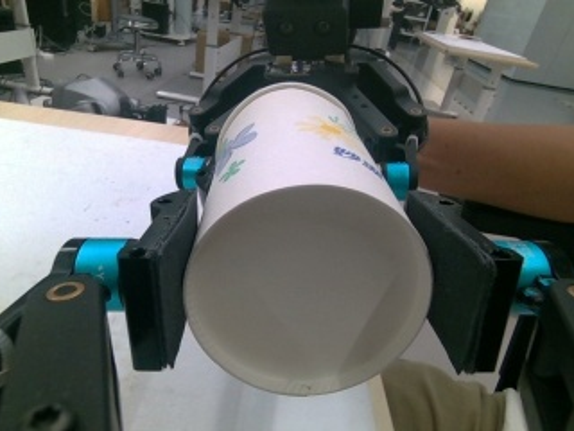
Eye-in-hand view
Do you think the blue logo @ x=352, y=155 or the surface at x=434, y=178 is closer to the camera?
blue logo @ x=352, y=155
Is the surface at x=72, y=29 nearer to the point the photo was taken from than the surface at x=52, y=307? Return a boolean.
false
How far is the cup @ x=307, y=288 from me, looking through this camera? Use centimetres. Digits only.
8.0
